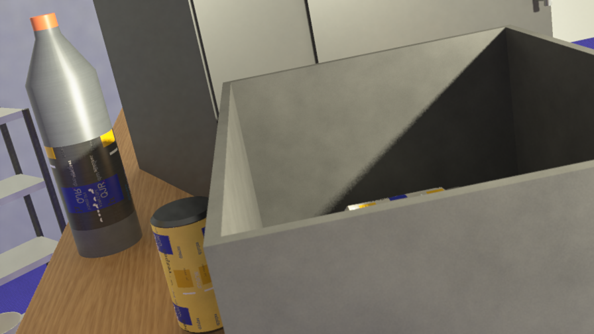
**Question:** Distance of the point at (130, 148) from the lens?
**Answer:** 140.2cm.

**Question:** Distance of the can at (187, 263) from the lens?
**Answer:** 64.1cm.

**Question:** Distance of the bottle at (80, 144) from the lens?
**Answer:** 85.1cm.

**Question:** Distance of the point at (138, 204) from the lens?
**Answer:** 106.7cm.

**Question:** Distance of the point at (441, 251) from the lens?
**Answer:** 32.9cm.

